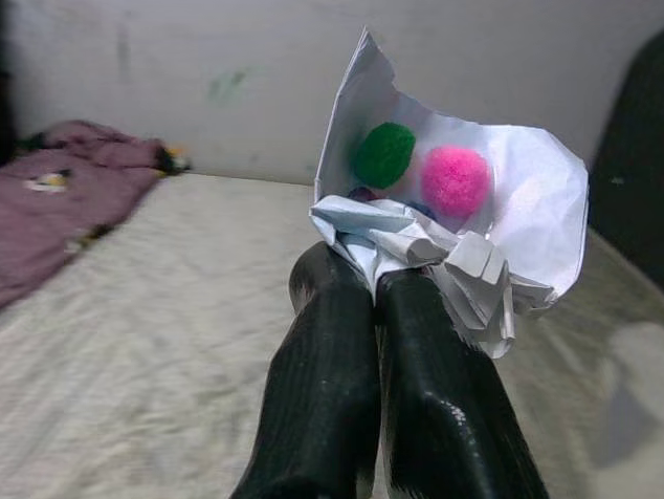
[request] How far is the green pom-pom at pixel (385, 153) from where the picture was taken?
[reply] The camera is 0.127 m from the green pom-pom at pixel (385, 153).
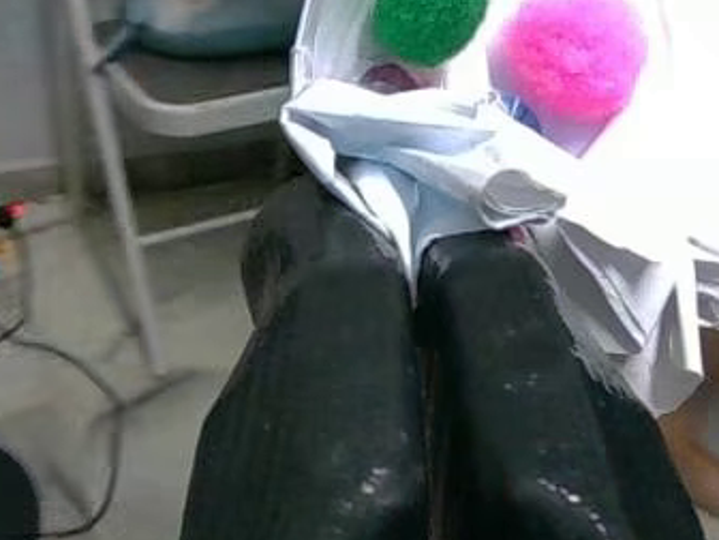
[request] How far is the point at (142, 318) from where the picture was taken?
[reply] The camera is 1.173 m from the point at (142, 318).
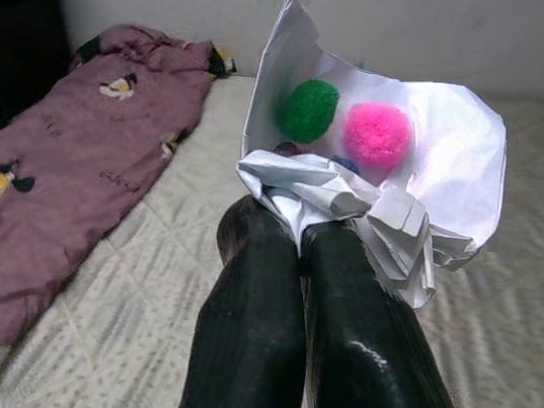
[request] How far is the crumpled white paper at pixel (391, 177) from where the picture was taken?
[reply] The camera is 0.124 m from the crumpled white paper at pixel (391, 177).
